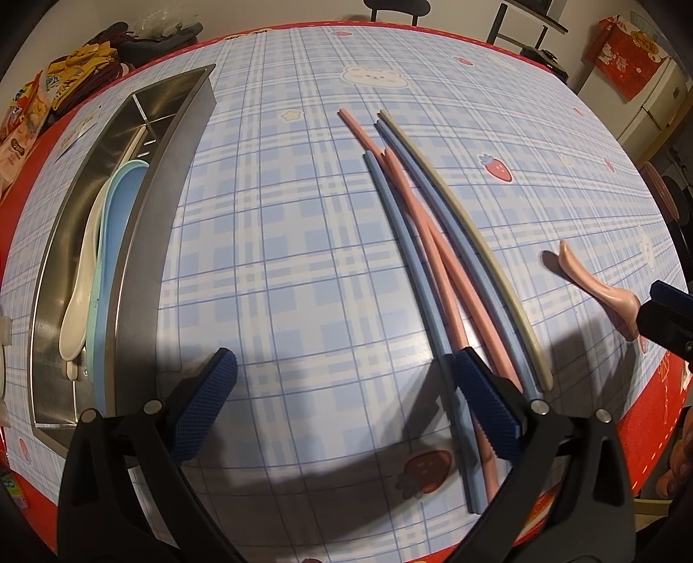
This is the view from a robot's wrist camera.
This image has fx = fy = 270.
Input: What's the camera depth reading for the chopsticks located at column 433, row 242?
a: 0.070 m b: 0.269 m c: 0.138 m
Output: c
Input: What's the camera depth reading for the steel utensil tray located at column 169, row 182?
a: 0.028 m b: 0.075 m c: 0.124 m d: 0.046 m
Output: c
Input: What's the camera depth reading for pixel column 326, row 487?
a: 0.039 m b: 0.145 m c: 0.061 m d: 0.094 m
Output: d
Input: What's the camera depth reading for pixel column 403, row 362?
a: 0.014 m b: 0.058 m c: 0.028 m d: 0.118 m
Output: d
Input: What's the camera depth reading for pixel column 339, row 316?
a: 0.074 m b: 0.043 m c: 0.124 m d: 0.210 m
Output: c
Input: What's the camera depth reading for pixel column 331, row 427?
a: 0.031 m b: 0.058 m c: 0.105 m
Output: c
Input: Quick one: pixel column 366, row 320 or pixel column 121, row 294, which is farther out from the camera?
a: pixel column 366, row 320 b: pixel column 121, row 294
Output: a
